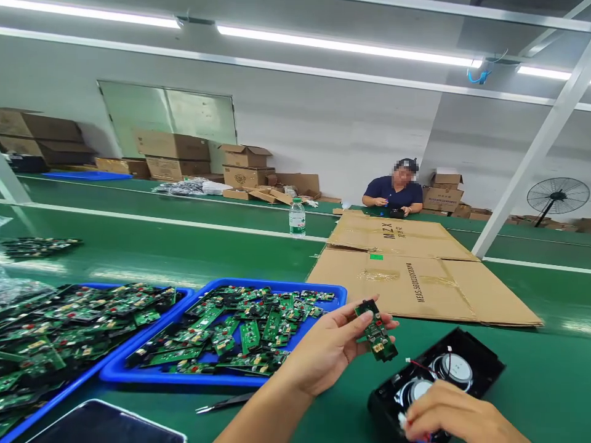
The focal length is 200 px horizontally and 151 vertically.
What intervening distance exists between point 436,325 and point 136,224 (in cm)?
125.0

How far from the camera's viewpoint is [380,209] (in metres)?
1.34

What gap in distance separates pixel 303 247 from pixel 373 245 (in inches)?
12.71

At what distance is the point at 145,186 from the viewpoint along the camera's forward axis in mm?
1914

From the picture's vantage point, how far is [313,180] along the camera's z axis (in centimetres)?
360.5

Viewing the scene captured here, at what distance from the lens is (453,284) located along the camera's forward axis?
1.634 ft

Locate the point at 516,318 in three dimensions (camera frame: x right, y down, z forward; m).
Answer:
(0.546, 0.342, 0.336)

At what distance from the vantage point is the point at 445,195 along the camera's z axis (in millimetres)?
2689

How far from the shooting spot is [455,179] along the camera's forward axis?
2605 mm

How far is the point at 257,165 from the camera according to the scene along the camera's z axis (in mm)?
3789

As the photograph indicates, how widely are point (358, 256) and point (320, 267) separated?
0.501 feet

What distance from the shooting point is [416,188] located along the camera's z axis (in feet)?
4.81

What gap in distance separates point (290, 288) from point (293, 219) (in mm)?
407

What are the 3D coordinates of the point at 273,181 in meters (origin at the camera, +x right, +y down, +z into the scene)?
(-0.342, -0.924, 3.822)

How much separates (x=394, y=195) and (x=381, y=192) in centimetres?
11.5

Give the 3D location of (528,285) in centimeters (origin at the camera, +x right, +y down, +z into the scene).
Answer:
(81.9, 32.3, 46.1)

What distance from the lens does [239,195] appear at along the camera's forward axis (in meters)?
1.63
